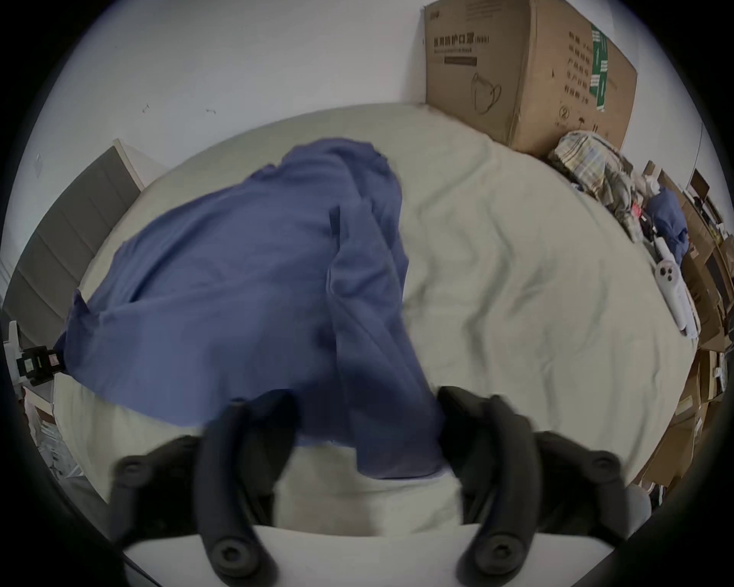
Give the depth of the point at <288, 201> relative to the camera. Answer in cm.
28.5 cm
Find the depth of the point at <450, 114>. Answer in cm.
53.7 cm
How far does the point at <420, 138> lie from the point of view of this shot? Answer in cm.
35.9 cm
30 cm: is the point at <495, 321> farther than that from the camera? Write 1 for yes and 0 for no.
0
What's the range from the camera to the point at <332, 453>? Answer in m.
0.110 m
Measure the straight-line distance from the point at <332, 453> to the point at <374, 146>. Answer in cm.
43.2 cm
